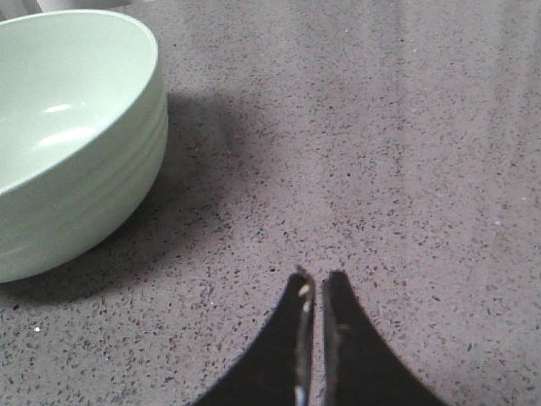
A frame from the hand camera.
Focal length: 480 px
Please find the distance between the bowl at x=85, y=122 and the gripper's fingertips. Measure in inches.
12.0 inches

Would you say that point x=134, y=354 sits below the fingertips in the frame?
yes

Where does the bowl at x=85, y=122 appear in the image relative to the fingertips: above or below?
above

